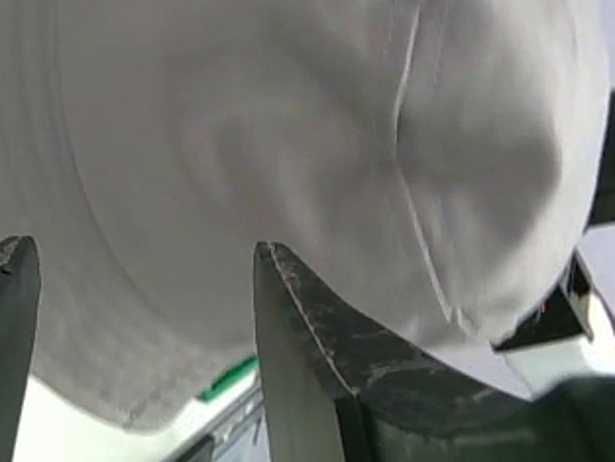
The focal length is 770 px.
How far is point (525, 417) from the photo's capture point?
4.3cm

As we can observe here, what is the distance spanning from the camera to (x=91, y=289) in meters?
0.204

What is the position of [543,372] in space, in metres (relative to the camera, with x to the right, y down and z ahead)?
(0.142, 0.086, 0.513)

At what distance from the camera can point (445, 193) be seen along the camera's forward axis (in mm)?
178

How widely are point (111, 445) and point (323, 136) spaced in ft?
1.637

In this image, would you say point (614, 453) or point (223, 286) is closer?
point (614, 453)

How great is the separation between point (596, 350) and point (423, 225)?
366mm

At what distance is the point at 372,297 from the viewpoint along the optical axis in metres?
0.189

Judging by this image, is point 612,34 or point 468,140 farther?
point 612,34

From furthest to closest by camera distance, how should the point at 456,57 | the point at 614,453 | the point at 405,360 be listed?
1. the point at 456,57
2. the point at 405,360
3. the point at 614,453

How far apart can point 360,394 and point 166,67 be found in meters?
0.111

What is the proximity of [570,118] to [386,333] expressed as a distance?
10.3 cm

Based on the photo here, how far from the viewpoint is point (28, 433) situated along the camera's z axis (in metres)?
0.473

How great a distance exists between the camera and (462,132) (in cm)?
17.2

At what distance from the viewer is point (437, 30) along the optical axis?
162 millimetres

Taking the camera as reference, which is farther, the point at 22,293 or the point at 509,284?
the point at 509,284

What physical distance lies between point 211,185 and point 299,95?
0.030 metres

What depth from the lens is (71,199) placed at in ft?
0.627

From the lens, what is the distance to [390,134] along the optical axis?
17.0 cm

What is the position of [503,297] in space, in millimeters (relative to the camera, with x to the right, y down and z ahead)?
(46, 16, 197)

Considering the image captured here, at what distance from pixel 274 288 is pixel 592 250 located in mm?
878

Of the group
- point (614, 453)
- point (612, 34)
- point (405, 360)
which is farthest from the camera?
point (612, 34)

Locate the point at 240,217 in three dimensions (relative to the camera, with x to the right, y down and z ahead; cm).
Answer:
(-1.6, -0.3, 18.1)
